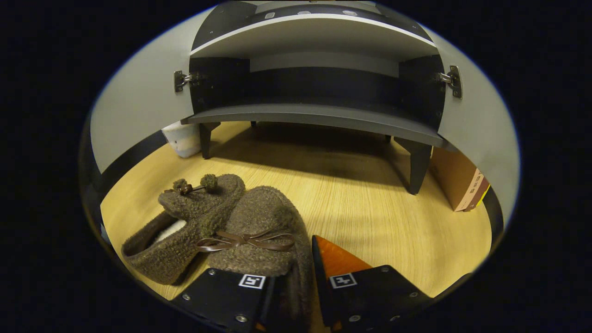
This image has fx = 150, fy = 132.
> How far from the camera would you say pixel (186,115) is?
~24.3 centimetres
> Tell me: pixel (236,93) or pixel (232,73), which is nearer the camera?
pixel (232,73)
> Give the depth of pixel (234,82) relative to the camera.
~35.5 centimetres
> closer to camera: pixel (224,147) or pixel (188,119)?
pixel (188,119)
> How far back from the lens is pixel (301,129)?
~44.7 centimetres
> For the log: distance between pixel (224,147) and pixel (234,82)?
~24.6 centimetres
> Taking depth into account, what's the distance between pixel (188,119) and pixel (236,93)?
~22.3 centimetres
